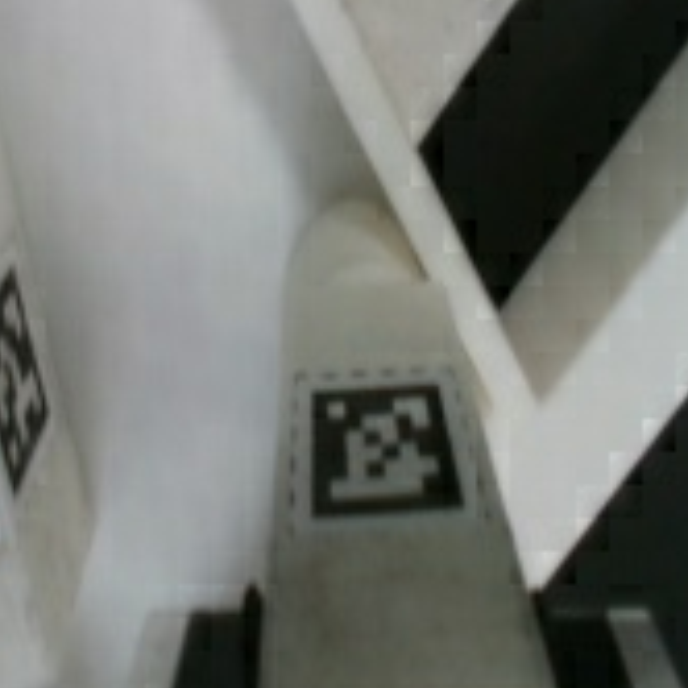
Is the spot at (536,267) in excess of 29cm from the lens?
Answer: No.
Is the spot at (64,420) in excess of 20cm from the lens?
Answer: No.
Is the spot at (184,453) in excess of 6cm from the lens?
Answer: Yes.
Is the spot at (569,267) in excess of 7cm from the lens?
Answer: Yes.
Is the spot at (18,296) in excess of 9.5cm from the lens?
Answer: Yes.
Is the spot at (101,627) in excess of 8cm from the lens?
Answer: Yes.
